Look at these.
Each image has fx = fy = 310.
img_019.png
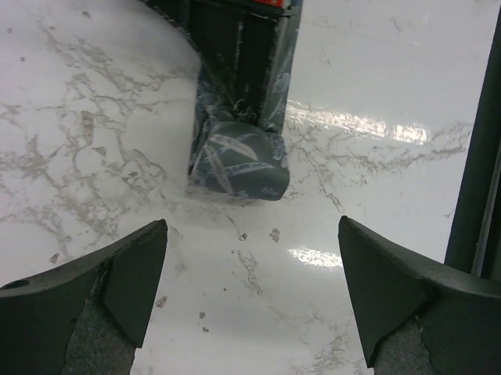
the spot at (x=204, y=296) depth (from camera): 24.3 centimeters
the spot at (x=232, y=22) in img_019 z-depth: 19.0 centimeters
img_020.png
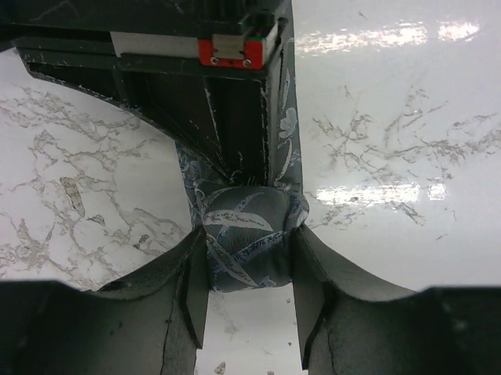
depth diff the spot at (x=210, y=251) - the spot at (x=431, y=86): -3.8 centimeters
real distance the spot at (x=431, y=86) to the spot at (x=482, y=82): 2.5 centimeters
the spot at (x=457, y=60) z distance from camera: 15.7 centimeters
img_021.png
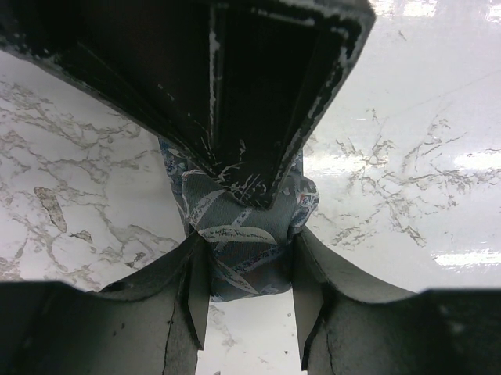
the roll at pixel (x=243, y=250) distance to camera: 12.1 centimeters
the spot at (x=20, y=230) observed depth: 16.1 centimeters
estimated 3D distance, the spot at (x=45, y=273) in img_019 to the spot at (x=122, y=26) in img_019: 21.6 centimeters
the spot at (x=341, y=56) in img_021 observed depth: 5.2 centimeters
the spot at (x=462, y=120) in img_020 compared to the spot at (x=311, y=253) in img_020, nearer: the spot at (x=311, y=253) in img_020
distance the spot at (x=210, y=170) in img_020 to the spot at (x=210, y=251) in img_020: 4.7 centimeters
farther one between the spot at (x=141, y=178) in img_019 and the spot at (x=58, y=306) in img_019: the spot at (x=141, y=178) in img_019
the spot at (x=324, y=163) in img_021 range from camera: 16.2 centimeters
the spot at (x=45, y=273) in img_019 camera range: 8.6 centimeters
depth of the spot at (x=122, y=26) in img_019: 23.5 centimeters
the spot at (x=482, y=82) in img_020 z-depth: 15.9 centimeters
